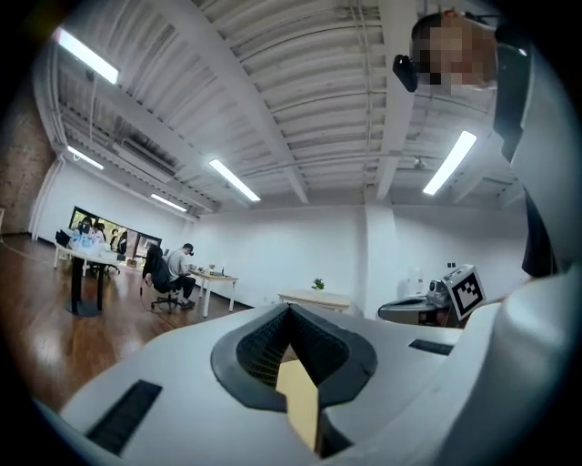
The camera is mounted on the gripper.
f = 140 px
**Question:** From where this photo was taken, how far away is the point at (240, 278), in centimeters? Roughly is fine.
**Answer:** 316 centimeters.

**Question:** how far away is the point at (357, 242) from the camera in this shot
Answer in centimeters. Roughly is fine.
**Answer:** 243 centimeters.

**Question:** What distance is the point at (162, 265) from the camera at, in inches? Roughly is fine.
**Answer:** 60 inches.

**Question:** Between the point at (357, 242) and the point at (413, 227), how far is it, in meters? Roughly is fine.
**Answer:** 1.13 meters.

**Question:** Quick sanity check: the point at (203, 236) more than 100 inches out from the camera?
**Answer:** Yes.

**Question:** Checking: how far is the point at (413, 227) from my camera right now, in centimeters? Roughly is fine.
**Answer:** 206 centimeters.

